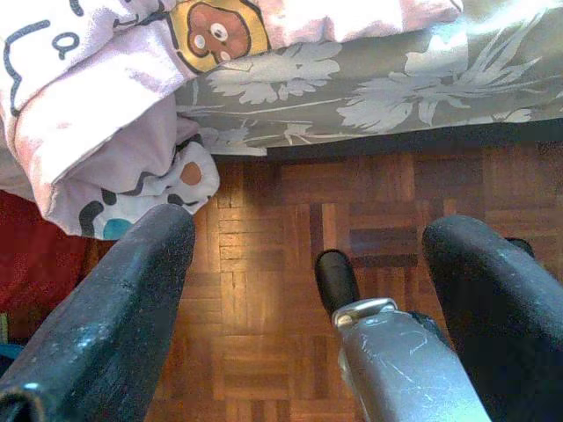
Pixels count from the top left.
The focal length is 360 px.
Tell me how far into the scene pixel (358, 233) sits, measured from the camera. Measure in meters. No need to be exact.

0.68 m

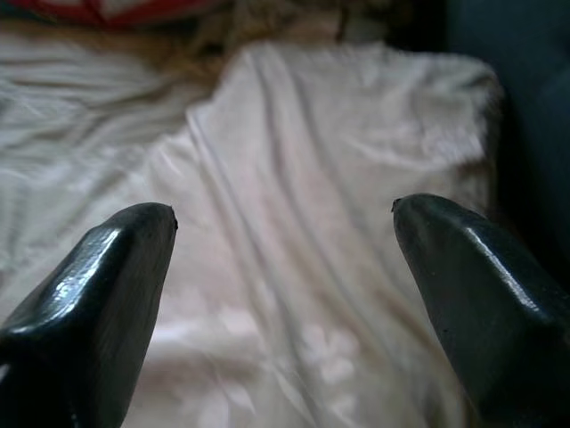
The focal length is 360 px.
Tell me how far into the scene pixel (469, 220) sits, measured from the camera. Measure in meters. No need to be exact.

0.08 m

